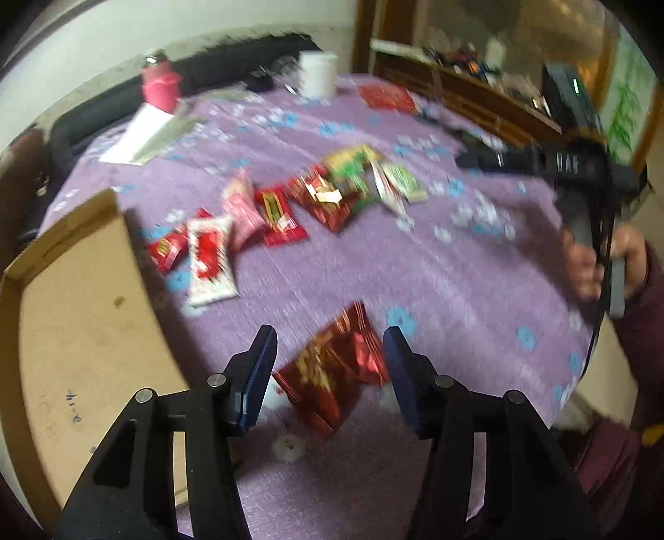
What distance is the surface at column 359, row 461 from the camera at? Around 4.5 in.
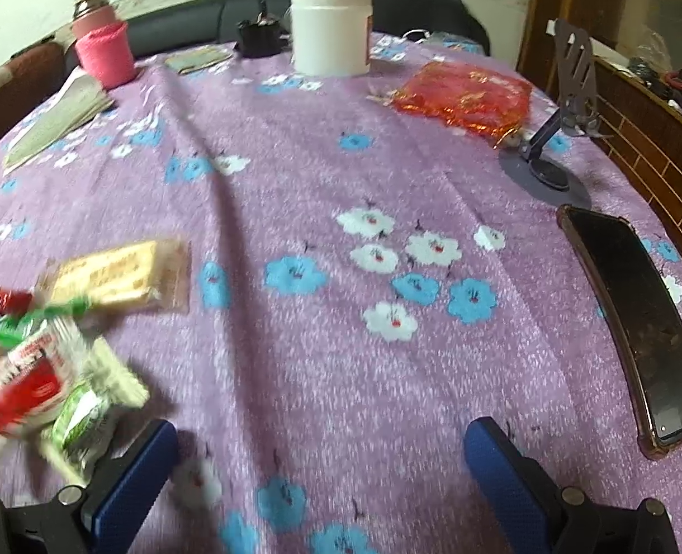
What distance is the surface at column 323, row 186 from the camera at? Around 7.6 in.
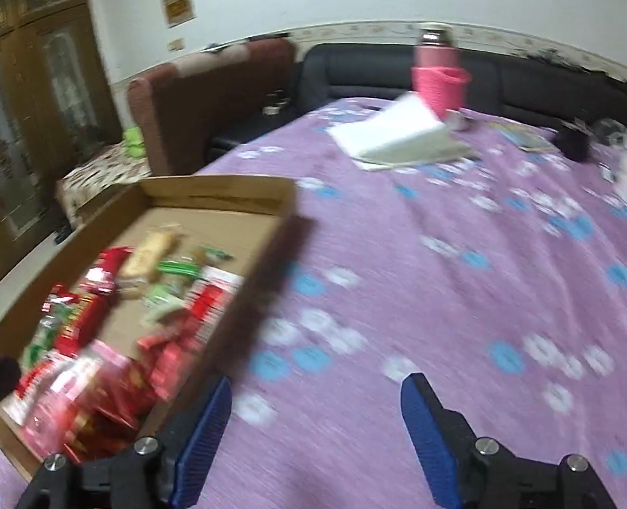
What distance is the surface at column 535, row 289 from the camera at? Around 8.4 in.
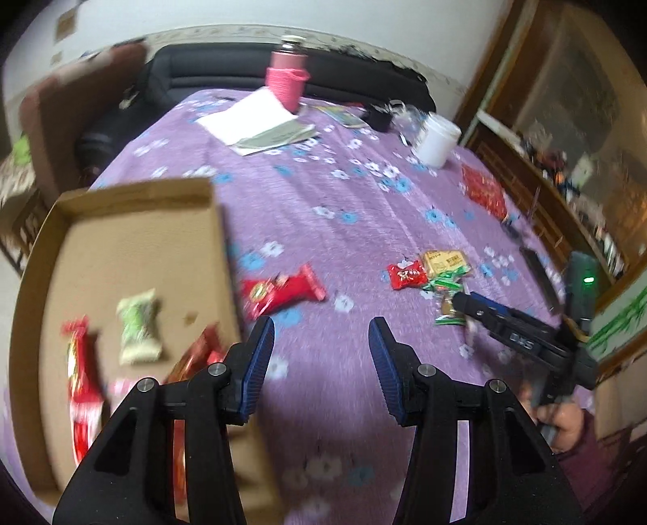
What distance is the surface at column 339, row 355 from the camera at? Around 7.8 in.
